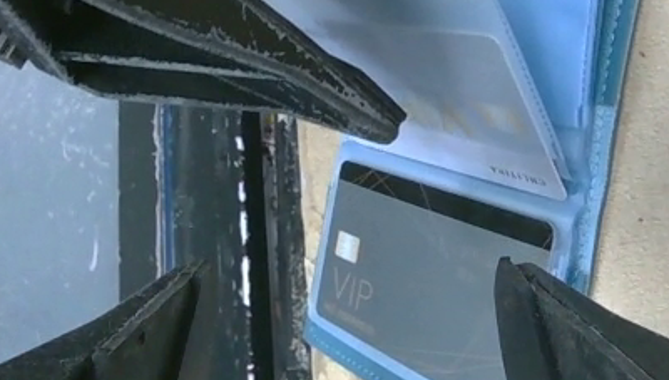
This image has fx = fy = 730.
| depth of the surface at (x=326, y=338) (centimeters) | 25.4 |
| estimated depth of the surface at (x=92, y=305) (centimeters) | 41.2 |
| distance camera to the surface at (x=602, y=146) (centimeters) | 17.8 |
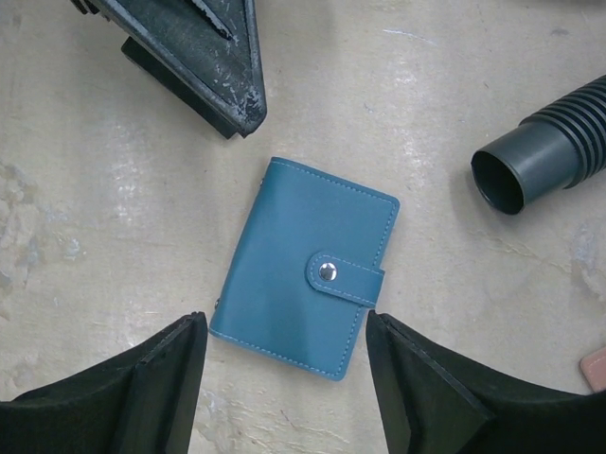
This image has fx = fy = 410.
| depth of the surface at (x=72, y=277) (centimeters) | 23.7 |
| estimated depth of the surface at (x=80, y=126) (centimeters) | 25.2 |
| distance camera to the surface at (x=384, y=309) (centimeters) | 23.8 |
